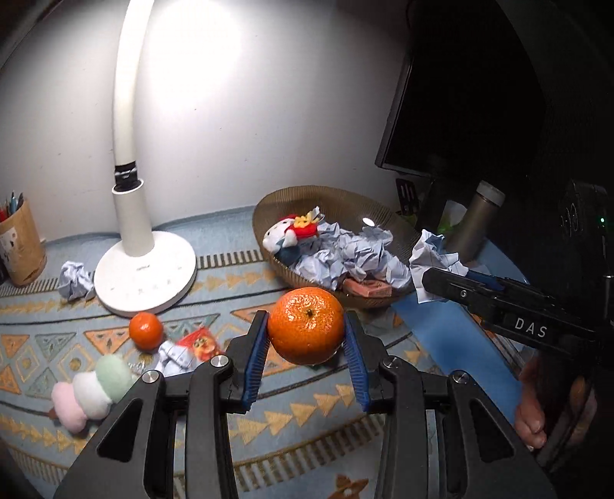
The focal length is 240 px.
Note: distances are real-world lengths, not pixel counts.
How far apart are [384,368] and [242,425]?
0.574ft

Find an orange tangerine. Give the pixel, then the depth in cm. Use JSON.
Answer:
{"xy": [306, 326], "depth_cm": 9.8}

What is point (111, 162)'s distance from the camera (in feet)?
0.794

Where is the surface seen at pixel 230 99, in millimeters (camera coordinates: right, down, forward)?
(-106, -225, 273)

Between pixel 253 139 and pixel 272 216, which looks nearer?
pixel 253 139

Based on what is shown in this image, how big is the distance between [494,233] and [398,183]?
276 mm

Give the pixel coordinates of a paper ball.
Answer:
[75, 284]

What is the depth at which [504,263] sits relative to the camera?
41.0 centimetres

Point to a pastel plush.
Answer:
(91, 388)

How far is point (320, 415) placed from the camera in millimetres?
192

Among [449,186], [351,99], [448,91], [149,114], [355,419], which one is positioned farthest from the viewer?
[449,186]

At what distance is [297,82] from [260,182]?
0.182 metres

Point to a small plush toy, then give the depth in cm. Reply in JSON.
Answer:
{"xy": [288, 232], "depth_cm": 25.7}

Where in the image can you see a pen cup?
[21,245]

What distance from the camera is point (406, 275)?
297 millimetres

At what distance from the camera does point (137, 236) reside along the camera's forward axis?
0.260m

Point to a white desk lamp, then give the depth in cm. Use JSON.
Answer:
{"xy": [146, 268], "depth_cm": 26.2}

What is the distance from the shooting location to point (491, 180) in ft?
1.265

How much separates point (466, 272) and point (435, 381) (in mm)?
148

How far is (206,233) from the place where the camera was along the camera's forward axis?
369 millimetres

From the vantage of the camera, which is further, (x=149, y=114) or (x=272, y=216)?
(x=272, y=216)

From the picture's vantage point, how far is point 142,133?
9.56 inches

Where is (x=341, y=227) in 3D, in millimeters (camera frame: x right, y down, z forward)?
(71, -55, 447)
